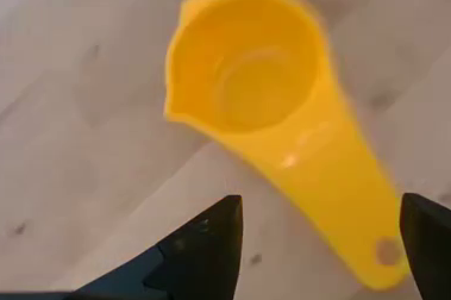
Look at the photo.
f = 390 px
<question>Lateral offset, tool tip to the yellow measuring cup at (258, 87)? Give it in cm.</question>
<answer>left: 2.2cm</answer>
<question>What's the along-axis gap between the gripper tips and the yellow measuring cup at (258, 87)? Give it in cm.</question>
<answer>approx. 7.8cm</answer>
